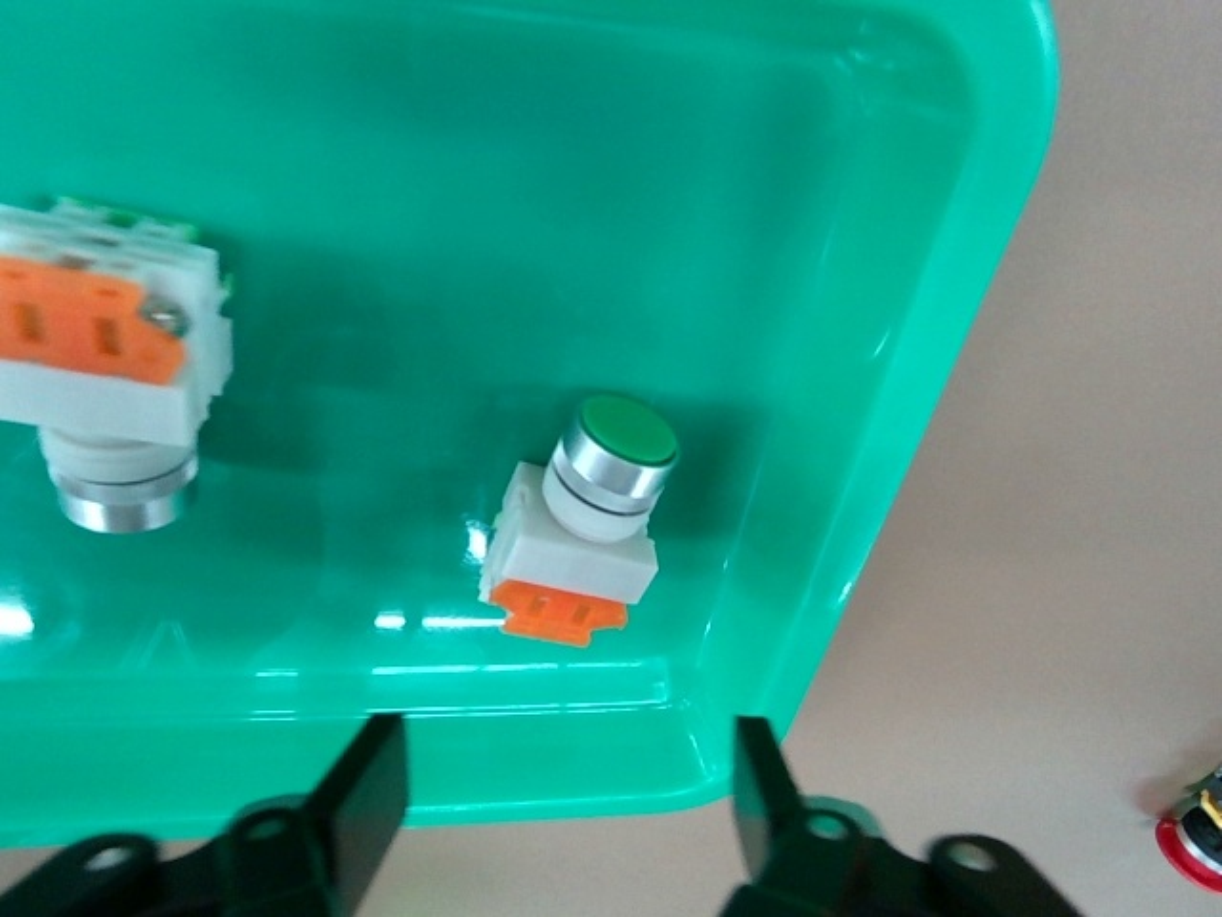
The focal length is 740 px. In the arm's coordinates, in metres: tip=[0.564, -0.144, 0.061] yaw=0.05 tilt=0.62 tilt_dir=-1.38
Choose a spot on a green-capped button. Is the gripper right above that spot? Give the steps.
Green-capped button: pixel (579, 526)
Spot straight below the gripper: (561, 617)
Offset right in the image ≈ 0.006 m
Offset up in the image ≈ 0.027 m
Image right, in the arm's axes = (cos(yaw), sin(yaw)) = (cos(0.05), sin(0.05)) = (0.999, 0.050)
Image up, in the arm's axes = (-sin(yaw), cos(yaw)) = (-0.050, 0.999)
Move = offset right × image right + offset up × image up = 0.006 × (0.999, 0.050) + 0.027 × (-0.050, 0.999) = (0.005, 0.027) m
Target = tip + move = (0.564, -0.144) + (0.005, 0.027) = (0.569, -0.117) m
Length of the move = √(0.005² + 0.027²) = 0.027 m
Lined up (within 0.02 m)? 0.027 ≥ 0.02, so no
